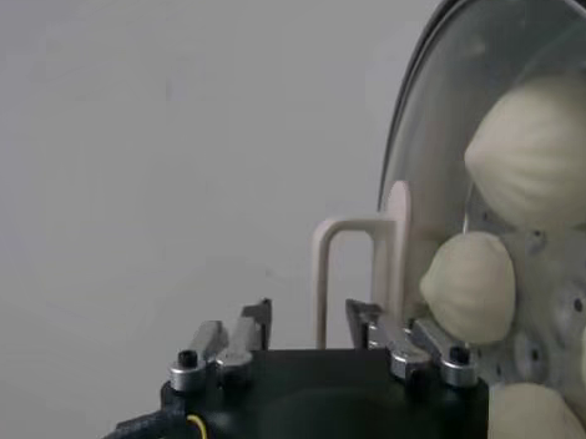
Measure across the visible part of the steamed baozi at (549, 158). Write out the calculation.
Actual size ≈ 7.6 cm
Edge pixels: (515, 88), (581, 222)
Size in the image = √((581 − 515)² + (222 − 88)²) = 149 px
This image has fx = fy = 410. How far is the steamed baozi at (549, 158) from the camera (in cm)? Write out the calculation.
Distance = focal length × actual size ÷ size in the image = 410 × 7.6 ÷ 149 = 20.9 cm
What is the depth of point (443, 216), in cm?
31.1
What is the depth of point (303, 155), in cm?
52.6
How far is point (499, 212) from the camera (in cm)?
23.1
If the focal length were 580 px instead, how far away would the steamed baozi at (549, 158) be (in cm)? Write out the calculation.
Distance = focal length × actual size ÷ size in the image = 580 × 7.6 ÷ 149 = 29.6 cm
